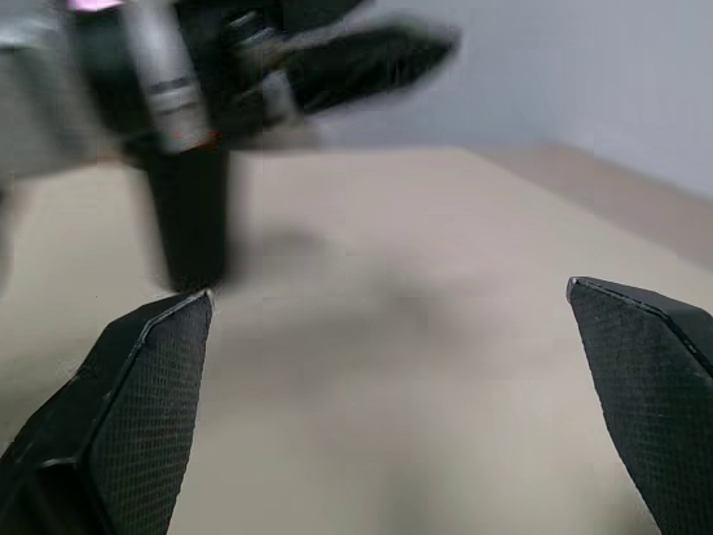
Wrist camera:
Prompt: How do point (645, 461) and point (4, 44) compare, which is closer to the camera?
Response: That's point (645, 461).

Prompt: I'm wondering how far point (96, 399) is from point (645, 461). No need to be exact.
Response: Approximately 3 inches.

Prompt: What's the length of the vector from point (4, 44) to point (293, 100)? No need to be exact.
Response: About 4 inches apart.

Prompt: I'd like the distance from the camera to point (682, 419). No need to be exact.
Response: 3 inches or so.

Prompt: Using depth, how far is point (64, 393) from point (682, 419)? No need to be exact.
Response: It's about 3 inches.

